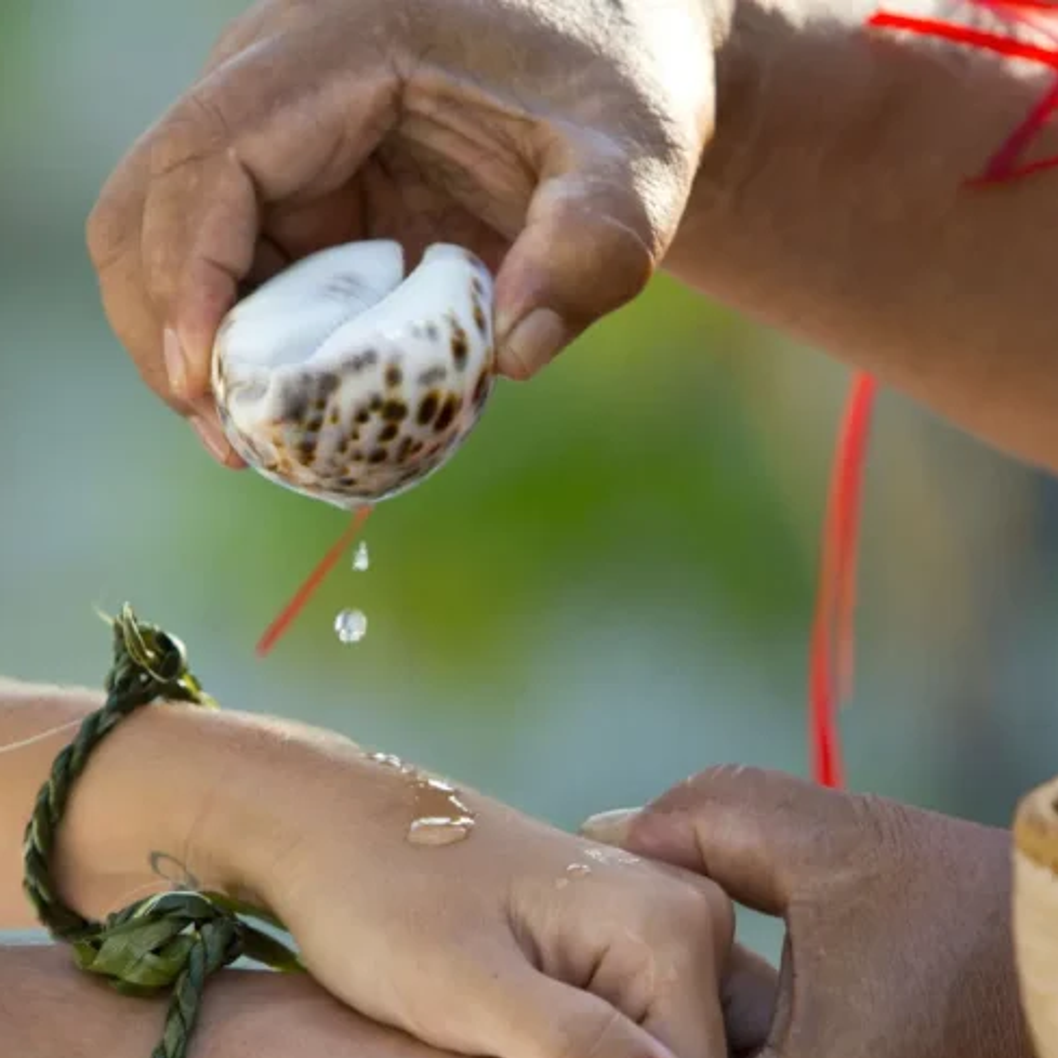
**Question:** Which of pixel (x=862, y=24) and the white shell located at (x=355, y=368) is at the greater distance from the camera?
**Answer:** Pixel (x=862, y=24)

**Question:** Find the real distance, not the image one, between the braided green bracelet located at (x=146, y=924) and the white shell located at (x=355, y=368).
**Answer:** 13.6 centimetres

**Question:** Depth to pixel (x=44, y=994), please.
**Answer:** 75.2 centimetres

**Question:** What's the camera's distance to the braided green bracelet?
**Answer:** 76.3 centimetres

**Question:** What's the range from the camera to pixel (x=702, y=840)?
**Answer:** 77.6 centimetres

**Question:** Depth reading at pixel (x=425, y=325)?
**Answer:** 70.6 centimetres

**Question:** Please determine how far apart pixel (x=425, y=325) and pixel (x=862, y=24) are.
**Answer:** 23.5 centimetres

